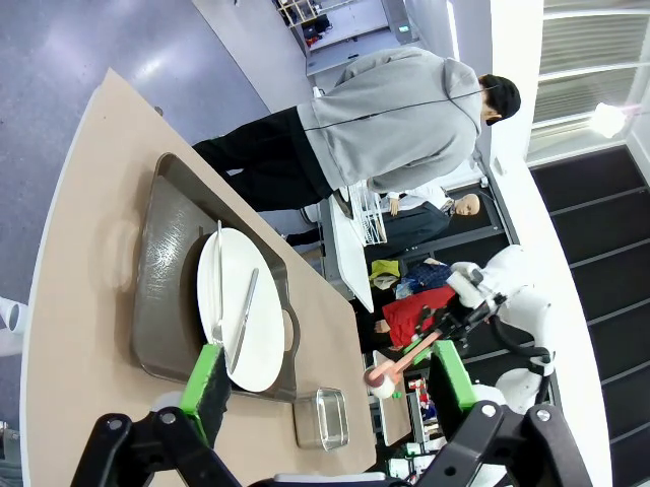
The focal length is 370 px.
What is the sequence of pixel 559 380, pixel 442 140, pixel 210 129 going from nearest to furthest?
1. pixel 442 140
2. pixel 210 129
3. pixel 559 380

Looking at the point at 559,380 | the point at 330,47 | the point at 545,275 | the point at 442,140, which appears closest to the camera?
the point at 442,140

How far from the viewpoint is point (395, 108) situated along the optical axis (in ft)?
3.816

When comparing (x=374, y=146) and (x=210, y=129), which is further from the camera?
(x=210, y=129)

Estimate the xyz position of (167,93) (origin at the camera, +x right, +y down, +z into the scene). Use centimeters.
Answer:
(-87.2, -86.0, 179.0)

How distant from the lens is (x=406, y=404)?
108.15 inches

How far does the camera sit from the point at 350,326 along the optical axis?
1248 mm

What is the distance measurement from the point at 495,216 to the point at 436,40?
6.835ft

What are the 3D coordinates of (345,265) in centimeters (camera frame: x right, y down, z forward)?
(8.6, 6.6, 150.1)

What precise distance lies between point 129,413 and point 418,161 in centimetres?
120.1

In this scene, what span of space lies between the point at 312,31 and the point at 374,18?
91.6 cm

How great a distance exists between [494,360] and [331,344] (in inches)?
132.65

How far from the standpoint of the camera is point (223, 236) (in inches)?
21.57

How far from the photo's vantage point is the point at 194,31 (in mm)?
2211

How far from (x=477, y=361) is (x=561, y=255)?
148.9cm

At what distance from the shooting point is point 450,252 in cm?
403.1

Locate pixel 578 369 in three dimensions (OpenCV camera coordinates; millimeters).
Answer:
(2536, 1208, 2933)

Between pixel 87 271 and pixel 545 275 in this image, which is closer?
pixel 87 271

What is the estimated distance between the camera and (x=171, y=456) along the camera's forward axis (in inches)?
3.28

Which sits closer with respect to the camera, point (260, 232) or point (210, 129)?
point (260, 232)

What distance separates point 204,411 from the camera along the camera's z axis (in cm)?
10.8

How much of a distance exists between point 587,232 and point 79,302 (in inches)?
172.18

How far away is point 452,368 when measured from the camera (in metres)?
0.118
